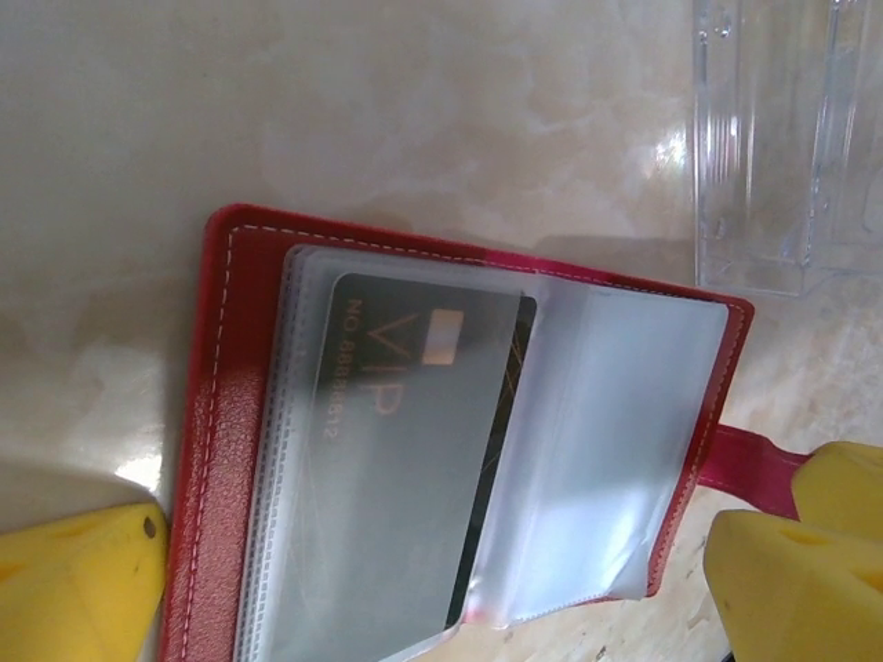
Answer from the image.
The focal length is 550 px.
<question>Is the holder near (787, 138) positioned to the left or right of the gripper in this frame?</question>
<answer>right</answer>
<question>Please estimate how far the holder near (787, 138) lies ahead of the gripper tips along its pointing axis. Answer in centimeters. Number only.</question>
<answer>14.3</answer>
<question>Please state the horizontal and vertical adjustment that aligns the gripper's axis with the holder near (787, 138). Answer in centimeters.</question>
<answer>right 13.0; up 5.0</answer>
